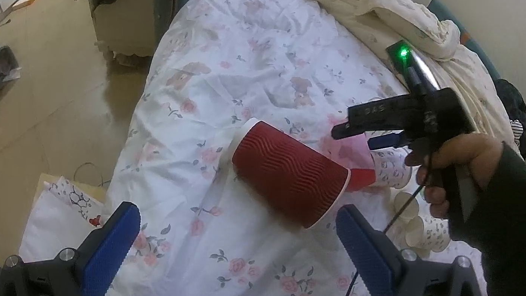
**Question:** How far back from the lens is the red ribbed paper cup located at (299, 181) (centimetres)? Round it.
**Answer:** Around 23 cm.

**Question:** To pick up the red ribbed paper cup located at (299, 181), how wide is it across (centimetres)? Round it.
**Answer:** Around 8 cm.

